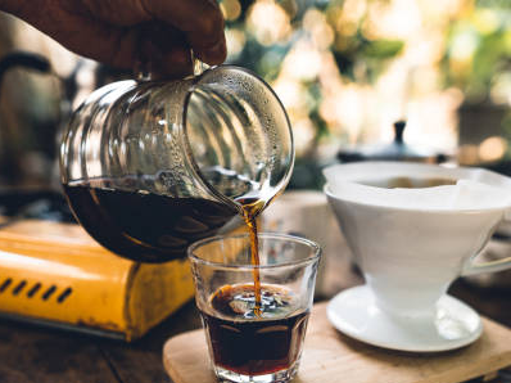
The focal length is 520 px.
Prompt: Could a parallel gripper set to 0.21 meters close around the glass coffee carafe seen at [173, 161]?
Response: Yes

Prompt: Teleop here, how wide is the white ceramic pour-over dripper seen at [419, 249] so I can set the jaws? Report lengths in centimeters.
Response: 12.4 centimeters

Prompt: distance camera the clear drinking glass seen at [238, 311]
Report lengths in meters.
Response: 0.297 meters

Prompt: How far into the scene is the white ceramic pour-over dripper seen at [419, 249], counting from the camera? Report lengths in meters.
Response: 0.313 meters

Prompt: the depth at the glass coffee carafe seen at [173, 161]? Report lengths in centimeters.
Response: 32.5 centimeters

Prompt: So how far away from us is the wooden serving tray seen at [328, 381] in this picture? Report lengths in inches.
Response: 12.0 inches

